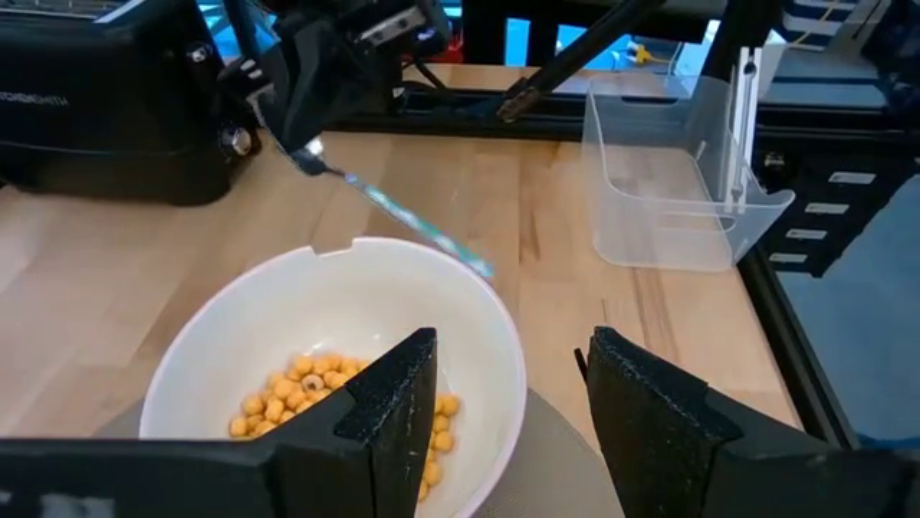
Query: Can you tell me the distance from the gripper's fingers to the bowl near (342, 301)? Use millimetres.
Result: 212 mm in a straight line.
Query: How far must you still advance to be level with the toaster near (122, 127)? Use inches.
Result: The toaster near (122, 127): 12.1 in.
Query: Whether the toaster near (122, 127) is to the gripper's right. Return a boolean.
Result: False
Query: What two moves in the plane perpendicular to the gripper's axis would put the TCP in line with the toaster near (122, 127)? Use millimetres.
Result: It's 300 mm to the left and 31 mm up.
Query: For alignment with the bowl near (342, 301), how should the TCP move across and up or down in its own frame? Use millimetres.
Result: The sideways and vertical offset from the gripper's axis to the bowl near (342, 301) is 90 mm to the left and 70 mm down.
